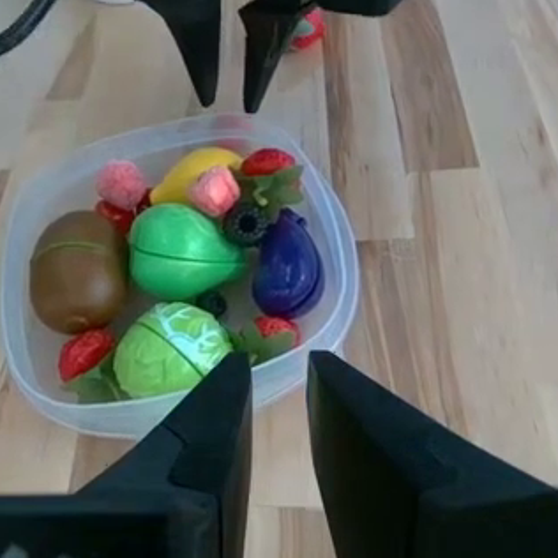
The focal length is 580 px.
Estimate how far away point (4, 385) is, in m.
0.307
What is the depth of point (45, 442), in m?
0.286
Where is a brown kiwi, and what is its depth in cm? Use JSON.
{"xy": [76, 269], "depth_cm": 28.5}
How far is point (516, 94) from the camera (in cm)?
37.0
